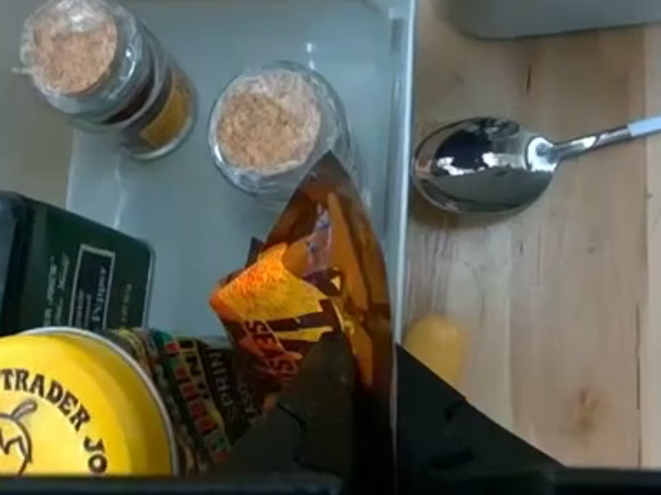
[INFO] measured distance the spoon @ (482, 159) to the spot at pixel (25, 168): 0.16 m
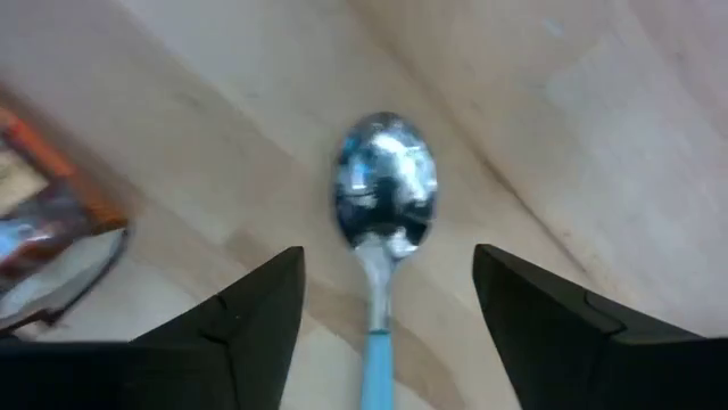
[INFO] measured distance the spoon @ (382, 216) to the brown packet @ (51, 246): 0.09 m
